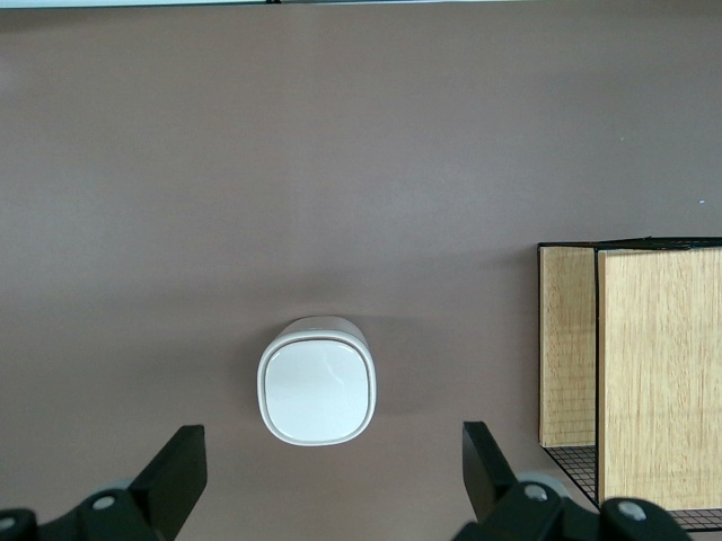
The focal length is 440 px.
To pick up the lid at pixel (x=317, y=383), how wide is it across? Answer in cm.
Something like 12.9 cm.

